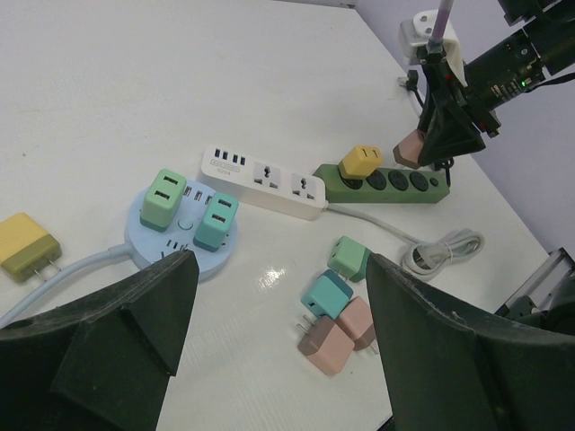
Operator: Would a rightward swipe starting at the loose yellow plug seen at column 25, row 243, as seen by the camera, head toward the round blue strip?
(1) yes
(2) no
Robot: (1) yes
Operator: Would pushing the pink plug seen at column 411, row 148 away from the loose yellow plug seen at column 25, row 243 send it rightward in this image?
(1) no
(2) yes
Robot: (2) yes
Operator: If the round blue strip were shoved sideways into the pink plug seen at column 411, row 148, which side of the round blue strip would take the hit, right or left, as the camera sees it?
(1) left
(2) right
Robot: (2) right
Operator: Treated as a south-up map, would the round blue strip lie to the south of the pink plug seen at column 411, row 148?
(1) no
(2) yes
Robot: (1) no
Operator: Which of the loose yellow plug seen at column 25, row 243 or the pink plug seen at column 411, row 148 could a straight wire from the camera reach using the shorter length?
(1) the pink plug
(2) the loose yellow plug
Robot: (2) the loose yellow plug
